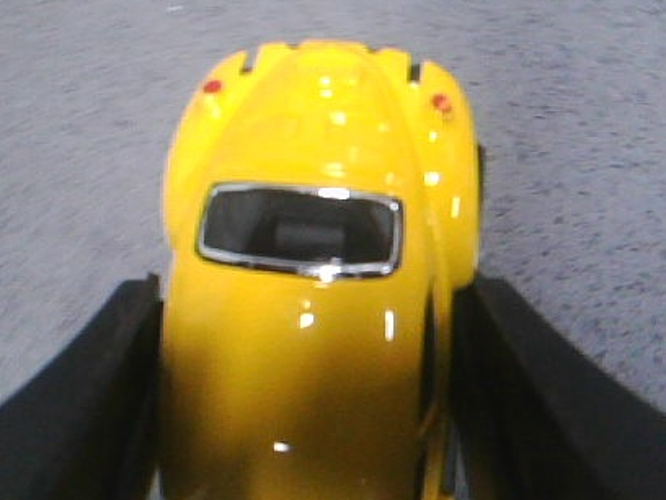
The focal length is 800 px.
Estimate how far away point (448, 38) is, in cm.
34.3
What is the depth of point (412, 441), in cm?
10.4
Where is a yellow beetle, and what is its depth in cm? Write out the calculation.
Position in the image: (322, 200)
Opposite edges: (165, 307), (449, 311)
Apparent size = √((449 − 165)² + (311 − 307)²) = 284 px
Real size ≈ 3.9 cm
Depth = focal length × real size / apparent size = 800 × 3.9 / 284 = 11.0 cm
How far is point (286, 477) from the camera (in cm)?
10.1
